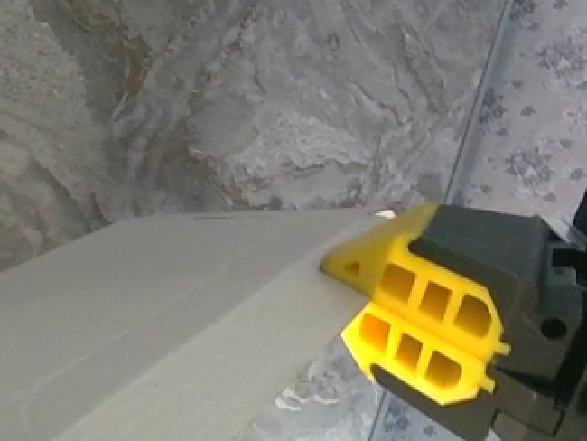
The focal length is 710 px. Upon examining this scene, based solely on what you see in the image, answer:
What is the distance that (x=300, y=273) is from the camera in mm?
216

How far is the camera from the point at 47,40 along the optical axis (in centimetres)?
32.7

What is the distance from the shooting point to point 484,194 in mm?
779

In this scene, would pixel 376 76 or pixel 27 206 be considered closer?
pixel 27 206

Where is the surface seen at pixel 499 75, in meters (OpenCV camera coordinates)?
(0.219, -0.156, 0.801)

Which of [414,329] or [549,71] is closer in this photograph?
[414,329]

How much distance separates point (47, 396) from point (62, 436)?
0.78 inches

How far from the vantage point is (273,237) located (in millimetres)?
256

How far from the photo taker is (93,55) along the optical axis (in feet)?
1.146

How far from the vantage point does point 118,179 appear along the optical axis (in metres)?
0.378

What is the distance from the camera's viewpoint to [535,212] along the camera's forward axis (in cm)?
74.6

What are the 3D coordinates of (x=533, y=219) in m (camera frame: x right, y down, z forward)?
(0.075, 0.000, 0.235)

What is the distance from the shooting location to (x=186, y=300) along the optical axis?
19.6 cm

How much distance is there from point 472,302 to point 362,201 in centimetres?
38.1

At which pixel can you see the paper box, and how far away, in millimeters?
(38, 375), 155 millimeters

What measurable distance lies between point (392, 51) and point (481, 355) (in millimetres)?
405

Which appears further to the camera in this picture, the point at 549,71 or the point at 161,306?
the point at 549,71

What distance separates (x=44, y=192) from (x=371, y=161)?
0.983 feet
